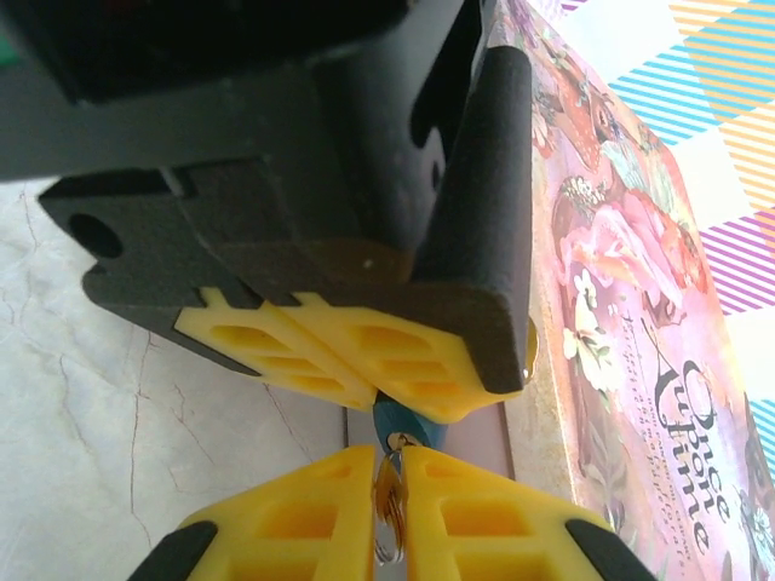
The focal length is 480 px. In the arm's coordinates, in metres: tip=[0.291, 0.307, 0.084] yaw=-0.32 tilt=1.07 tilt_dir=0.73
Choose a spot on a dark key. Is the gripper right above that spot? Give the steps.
Dark key: at (388, 483)
Spot straight below the gripper: (229, 480)
Offset right in the picture ≈ 0.001 m
Offset up in the picture ≈ -0.002 m
Picture right, in the arm's axes = (cos(yaw), sin(yaw)) = (cos(-0.32), sin(-0.32)) = (0.949, -0.315)
Picture up, in the arm's axes = (-sin(yaw), cos(yaw)) = (0.315, 0.949)
Move = offset right × picture right + offset up × picture up = 0.001 × (0.949, -0.315) + (-0.002) × (0.315, 0.949) = (0.000, -0.002) m
Goal = tip + move = (0.291, 0.307) + (0.000, -0.002) = (0.291, 0.305) m
Length of the move = √(0.000² + (-0.002)²) = 0.002 m
Lined up (within 0.02 m)? 0.002 < 0.02, so yes
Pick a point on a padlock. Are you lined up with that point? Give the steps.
Padlock: at (400, 426)
Spot straight below the gripper: (229, 480)
Offset right in the picture ≈ 0.000 m
Offset up in the picture ≈ 0.009 m
Picture right, in the arm's axes = (cos(yaw), sin(yaw)) = (cos(-0.32), sin(-0.32)) = (0.949, -0.315)
Picture up, in the arm's axes = (-sin(yaw), cos(yaw)) = (0.315, 0.949)
Move = offset right × picture right + offset up × picture up = 0.000 × (0.949, -0.315) + 0.009 × (0.315, 0.949) = (0.003, 0.009) m
Goal = tip + move = (0.291, 0.307) + (0.003, 0.009) = (0.294, 0.316) m
Length of the move = √(0.003² + 0.009²) = 0.009 m
Lined up (within 0.02 m)? 0.009 < 0.02, so yes
